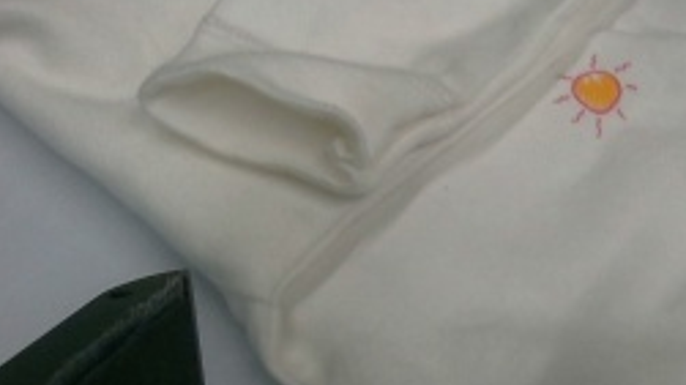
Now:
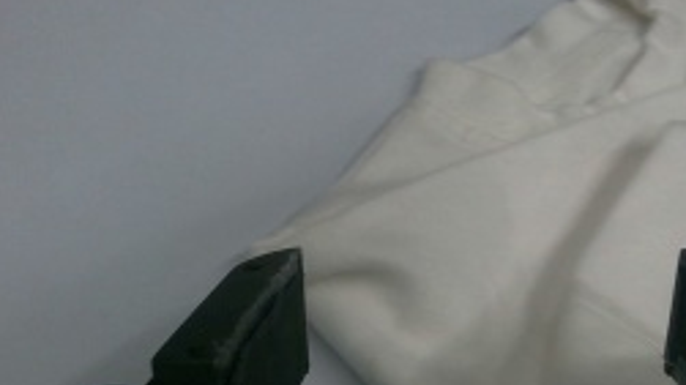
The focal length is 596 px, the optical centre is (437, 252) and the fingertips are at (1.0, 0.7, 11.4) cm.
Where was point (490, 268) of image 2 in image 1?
[145, 25]
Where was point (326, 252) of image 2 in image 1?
out of view
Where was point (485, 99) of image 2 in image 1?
out of view
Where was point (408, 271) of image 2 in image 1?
[65, 29]
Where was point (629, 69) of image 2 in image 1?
out of view
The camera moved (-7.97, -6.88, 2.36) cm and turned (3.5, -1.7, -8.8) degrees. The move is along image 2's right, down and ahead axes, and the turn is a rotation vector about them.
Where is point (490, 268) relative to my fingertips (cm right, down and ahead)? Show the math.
Same point in image 1: (145, 25)
Lens distortion: small
Without the rotation = (145, 25) rotated by (-3.5, 1.7, 8.8) degrees = (207, 29)
Disparity in x = 207 - 490 = -283 px
Pixels from centre = 207 - 437 = -230 px
Depth = (focal length · move right - pixels from centre · move ahead) / disparity = (596 · (-7.97) - (-230) · 2.36) / (-283) = (-4750.12 - (-542.8)) / (-283) = -4207.32 / (-283) = 14.9 cm
Right of the camera = (x - centre x) · depth / focal length = (490 - 437) · 14.9 / 596 = 1.3 cm
Down from the camera = (y - centre y) · depth / focal length = (268 - 252) · 14.9 / 596 = 0.4 cm
Offset = (right, down, depth) - fingertips = (1.3, 0.4, 14.9) - (1.0, 0.7, 11.4) = (0.3, -0.3, 3.5) cm
Would the fingertips close on that exact spot? no
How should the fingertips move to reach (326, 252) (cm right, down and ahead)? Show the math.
Same point in image 1: out of view, so can't triangulate
Depth by eye ≈ 13.5 cm
Right of the camera = (x - centre x) · depth / focal length = (326 - 437) · 13.5 / 596 = -2.5 cm
Down from the camera = (y - centre y) · depth / focal length = (252 - 252) · 13.5 / 596 = 0.0 cm
Offset = (right, down, depth) - fingertips = (-2.5, 0.0, 13.5) - (1.0, 0.7, 11.4) = (-3.5, -0.7, 2.1) cm
Would the fingertips close on that exact spot? no
